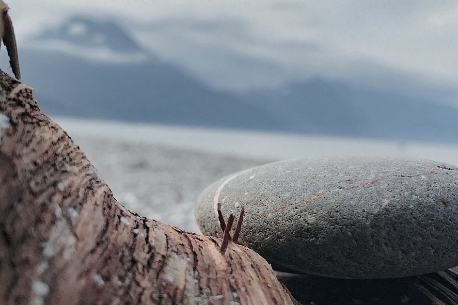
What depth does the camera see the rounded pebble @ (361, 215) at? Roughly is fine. 19 cm
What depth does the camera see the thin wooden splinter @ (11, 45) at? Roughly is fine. 17 cm
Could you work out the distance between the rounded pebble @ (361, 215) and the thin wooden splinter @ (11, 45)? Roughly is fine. 10 cm
